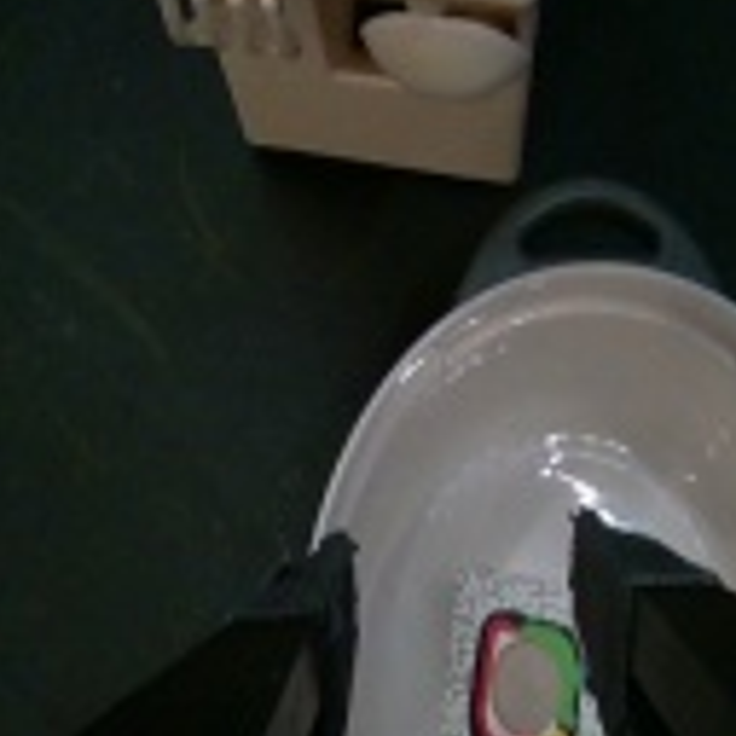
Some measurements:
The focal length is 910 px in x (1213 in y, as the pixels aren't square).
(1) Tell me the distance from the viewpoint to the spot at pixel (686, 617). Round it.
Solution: 10 centimetres
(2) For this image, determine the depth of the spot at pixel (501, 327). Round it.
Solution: 20 centimetres
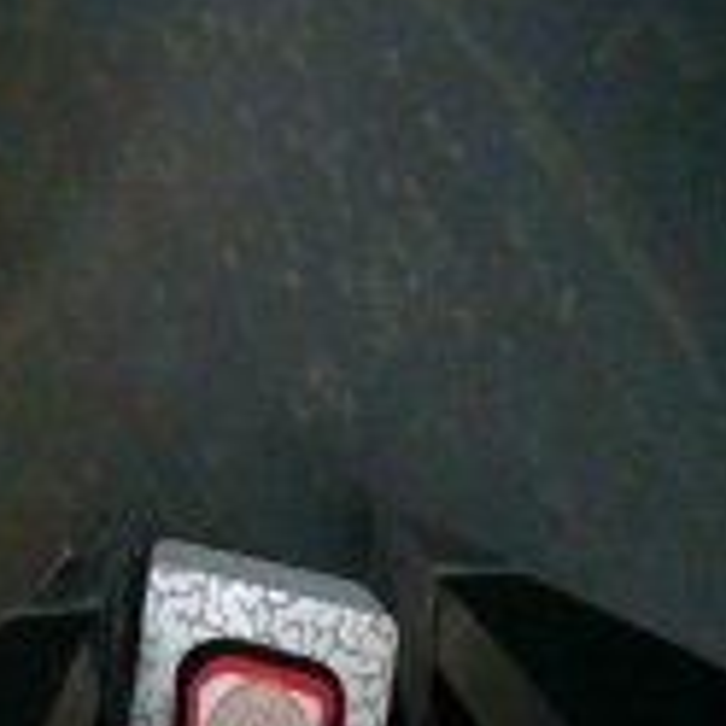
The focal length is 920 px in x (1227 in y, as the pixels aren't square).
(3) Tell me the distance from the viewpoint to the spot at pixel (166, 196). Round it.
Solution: 15 centimetres
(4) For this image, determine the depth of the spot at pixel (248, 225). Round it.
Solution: 15 centimetres
